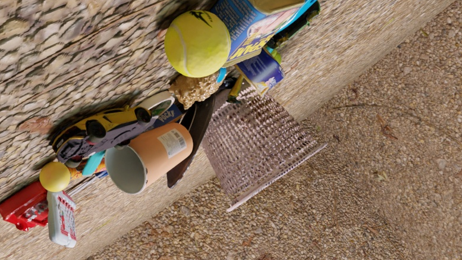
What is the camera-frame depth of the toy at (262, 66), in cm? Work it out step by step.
Edges: (247, 76), (283, 76)
Actual size across the line of sight ≈ 6.3 cm
Apparent size = 283 - 247 = 36 px
Focal length ≈ 550 px
Distance from the camera = focal length × actual size / apparent size = 550 × 6.3 / 36 = 96.2 cm
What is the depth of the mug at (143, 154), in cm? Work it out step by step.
Edges: (110, 177), (192, 138)
Actual size across the line of sight ≈ 13.2 cm
Apparent size = √((192 - 110)² + (177 - 138)²) = 91 px
Distance from the camera = focal length × actual size / apparent size = 550 × 13.2 / 91 = 79.8 cm
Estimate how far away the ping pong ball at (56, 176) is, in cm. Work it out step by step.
Edges: (39, 175), (71, 175)
Actual size across the line of sight ≈ 4.2 cm
Apparent size = 71 - 39 = 32 px
Distance from the camera = focal length × actual size / apparent size = 550 × 4.2 / 32 = 72.2 cm
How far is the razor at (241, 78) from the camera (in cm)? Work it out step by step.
Edges: (228, 102), (280, 56)
Actual size across the line of sight ≈ 11.6 cm
Apparent size = √((280 - 228)² + (102 - 56)²) = 69 px
Distance from the camera = focal length × actual size / apparent size = 550 × 11.6 / 69 = 92.5 cm
